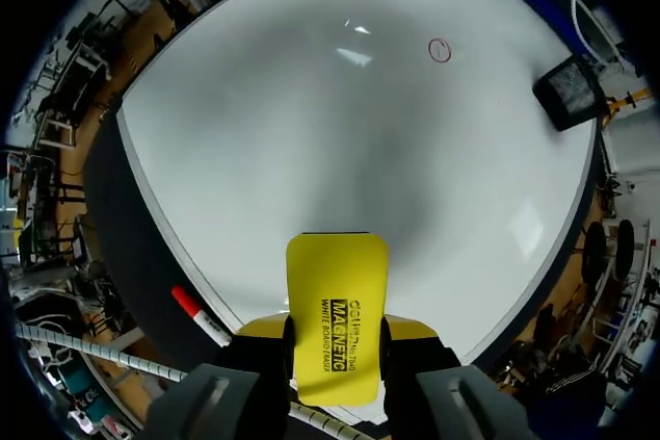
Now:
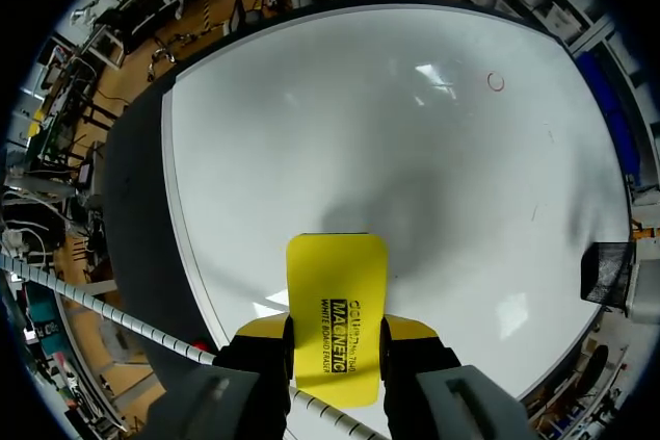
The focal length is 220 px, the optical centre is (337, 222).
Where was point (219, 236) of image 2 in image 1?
[171, 172]
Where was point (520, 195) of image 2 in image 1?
[413, 43]
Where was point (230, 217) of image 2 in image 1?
[175, 154]
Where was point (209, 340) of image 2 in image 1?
[183, 276]
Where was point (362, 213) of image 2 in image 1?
[265, 100]
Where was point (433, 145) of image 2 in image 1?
[310, 39]
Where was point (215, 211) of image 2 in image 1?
[165, 157]
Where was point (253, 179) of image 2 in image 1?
[186, 121]
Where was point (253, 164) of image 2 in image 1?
[184, 112]
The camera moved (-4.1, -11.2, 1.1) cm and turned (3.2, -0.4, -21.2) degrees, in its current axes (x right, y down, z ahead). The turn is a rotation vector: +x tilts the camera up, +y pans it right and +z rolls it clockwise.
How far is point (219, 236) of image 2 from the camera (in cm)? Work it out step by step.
Same point in image 1: (171, 172)
Lens distortion: too large to triangulate
Depth by eye ≈ 16.8 cm
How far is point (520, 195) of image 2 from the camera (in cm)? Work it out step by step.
Same point in image 1: (413, 43)
Lens distortion: too large to triangulate
Depth by eye ≈ 16.3 cm
